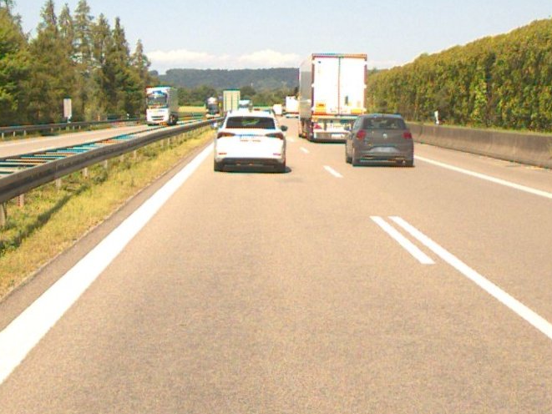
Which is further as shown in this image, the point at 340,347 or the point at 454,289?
the point at 454,289

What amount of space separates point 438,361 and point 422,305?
210 centimetres

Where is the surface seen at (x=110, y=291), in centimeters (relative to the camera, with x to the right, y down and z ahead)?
(-135, 65, 1106)

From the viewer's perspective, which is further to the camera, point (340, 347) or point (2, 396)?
point (340, 347)

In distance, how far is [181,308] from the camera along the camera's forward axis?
1014cm

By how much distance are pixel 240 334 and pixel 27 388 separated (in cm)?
208

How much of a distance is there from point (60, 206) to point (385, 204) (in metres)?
5.30

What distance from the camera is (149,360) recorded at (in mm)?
8151

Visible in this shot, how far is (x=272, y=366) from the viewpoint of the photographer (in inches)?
315

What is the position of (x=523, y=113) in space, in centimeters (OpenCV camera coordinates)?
(946, -343, 5158)

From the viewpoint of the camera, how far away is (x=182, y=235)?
15.9m

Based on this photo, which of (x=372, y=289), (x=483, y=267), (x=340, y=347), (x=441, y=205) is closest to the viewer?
(x=340, y=347)

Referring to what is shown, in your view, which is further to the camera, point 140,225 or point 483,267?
point 140,225

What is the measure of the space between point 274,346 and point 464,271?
437 centimetres

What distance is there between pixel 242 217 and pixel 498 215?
12.2 feet

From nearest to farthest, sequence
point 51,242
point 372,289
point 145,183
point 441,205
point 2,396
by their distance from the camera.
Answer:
point 2,396 → point 372,289 → point 51,242 → point 441,205 → point 145,183

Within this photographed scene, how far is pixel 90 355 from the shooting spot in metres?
8.20

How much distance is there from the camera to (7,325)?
9.25 m

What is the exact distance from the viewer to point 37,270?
40.7 feet

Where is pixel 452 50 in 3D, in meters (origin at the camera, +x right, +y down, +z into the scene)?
(8.95, -7.57, 68.24)

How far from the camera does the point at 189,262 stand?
1320cm

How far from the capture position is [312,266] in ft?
42.4

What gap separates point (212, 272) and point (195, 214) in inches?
252
